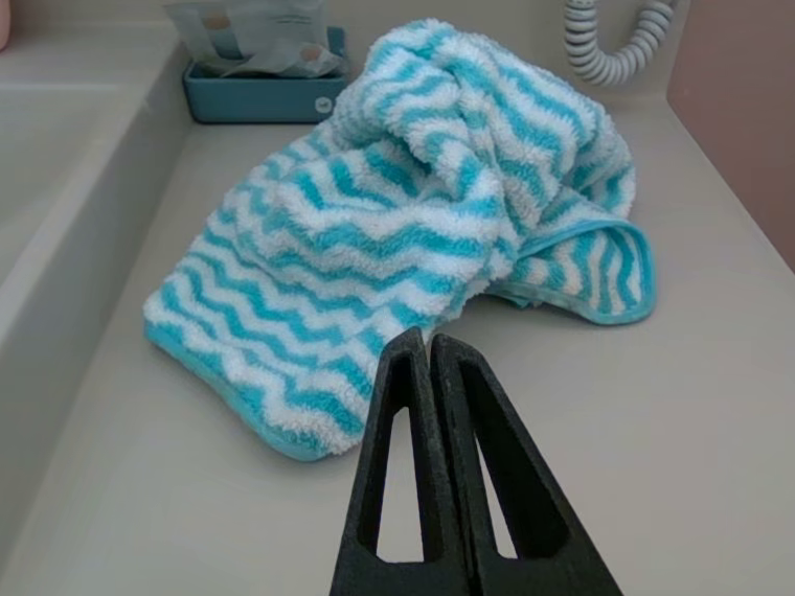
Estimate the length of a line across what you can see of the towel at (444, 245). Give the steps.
Physical size ≈ 20.7 cm
Opposite edges: (259, 435), (588, 99)
Size in the image = √((588 − 259)² + (435 − 99)²) = 470 px
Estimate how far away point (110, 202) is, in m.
0.348
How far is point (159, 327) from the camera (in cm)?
31.4
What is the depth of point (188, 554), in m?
0.250
